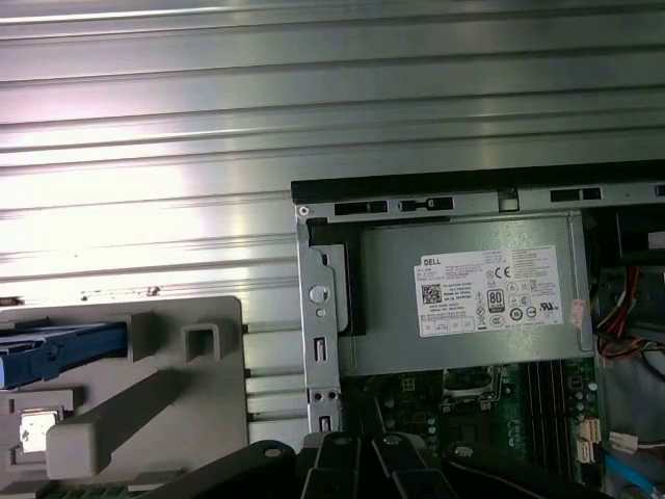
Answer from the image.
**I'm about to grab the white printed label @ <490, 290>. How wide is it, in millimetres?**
I'd estimate 41 millimetres.

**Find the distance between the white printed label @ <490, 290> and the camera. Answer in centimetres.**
Close to 21.8 centimetres.

